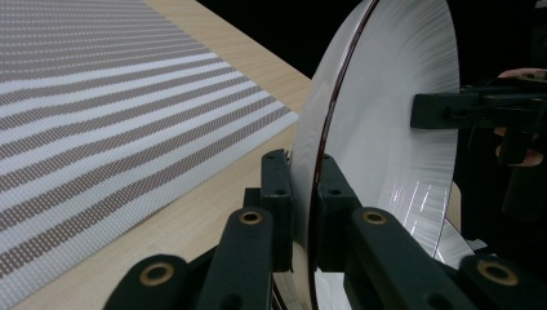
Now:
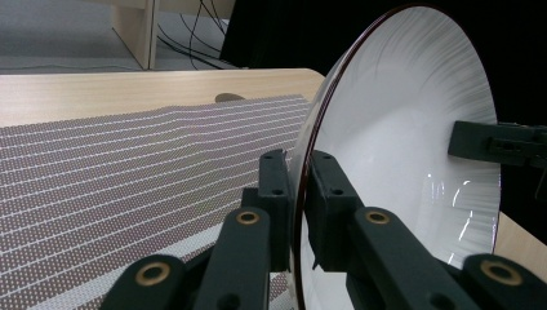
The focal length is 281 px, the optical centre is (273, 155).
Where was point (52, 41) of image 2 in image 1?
out of view
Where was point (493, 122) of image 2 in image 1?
moved
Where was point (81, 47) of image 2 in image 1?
out of view
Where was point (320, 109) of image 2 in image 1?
moved
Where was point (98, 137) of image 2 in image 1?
out of view
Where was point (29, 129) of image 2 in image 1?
out of view
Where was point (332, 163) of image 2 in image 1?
on the gripper
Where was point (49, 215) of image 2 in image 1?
out of view
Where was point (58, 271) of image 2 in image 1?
out of view
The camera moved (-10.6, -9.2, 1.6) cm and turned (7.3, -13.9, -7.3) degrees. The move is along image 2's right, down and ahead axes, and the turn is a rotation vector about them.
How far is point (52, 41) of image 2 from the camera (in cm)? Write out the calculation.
Same point in image 1: out of view, so can't triangulate
Estimated depth ~ 159.2 cm
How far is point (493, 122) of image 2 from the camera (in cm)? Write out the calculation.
Same point in image 1: it moved, so can't triangulate
Estimated depth ~ 18.6 cm
